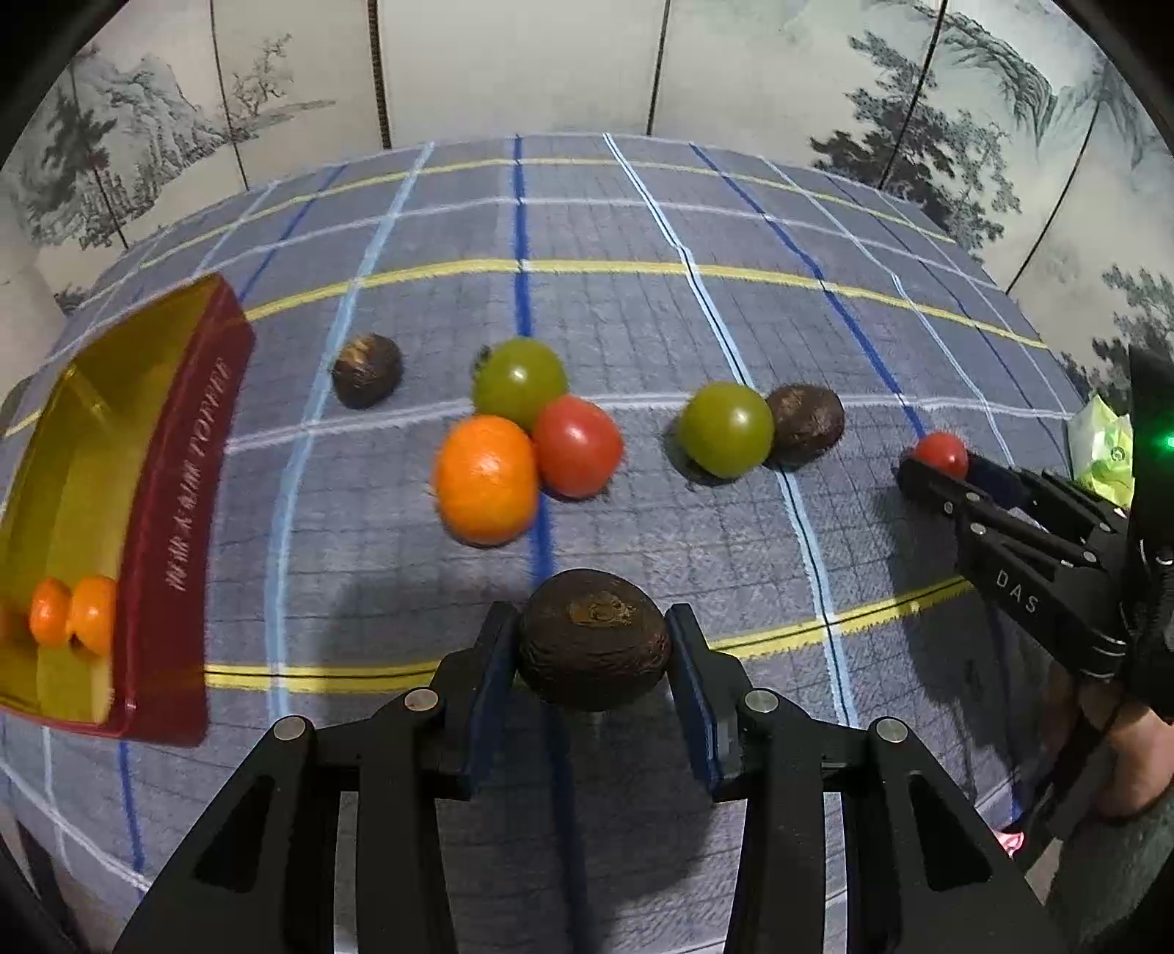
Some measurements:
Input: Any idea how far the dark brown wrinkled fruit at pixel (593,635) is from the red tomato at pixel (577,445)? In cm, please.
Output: About 6.8 centimeters.
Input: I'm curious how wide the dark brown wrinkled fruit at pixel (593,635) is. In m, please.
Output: Around 0.037 meters, I'd say.
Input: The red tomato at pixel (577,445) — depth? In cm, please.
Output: 14.7 centimeters or so.
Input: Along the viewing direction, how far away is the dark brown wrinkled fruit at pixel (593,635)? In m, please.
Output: Approximately 0.100 meters.
